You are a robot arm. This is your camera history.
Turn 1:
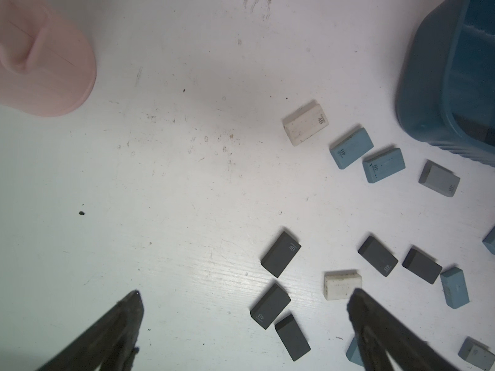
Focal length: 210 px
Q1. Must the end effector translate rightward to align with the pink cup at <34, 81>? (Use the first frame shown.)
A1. No

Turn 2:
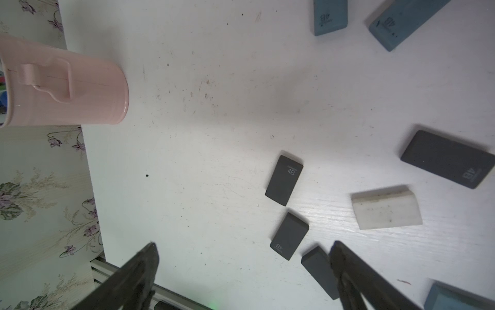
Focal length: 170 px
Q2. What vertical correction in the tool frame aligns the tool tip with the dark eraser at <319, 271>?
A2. Estimate: 94 millimeters down.

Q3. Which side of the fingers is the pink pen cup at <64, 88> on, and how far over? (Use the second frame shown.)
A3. Maybe 202 millimeters left.

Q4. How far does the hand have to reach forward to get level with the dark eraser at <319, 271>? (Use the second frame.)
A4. Estimated 45 millimeters.

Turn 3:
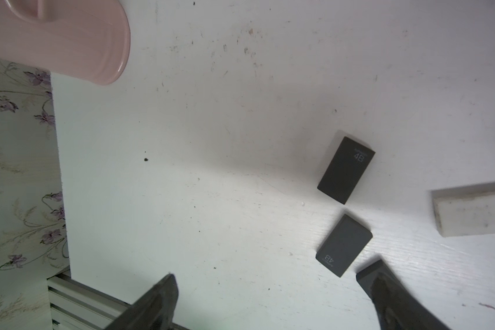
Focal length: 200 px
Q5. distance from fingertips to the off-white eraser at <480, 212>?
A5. 140 millimeters.

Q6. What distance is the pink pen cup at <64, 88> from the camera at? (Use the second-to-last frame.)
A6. I'd estimate 195 millimeters.

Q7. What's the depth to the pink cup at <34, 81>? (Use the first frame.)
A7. 149 millimeters.

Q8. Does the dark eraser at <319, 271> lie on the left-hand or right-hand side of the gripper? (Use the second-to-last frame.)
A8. Right for the dark eraser at <319, 271>.

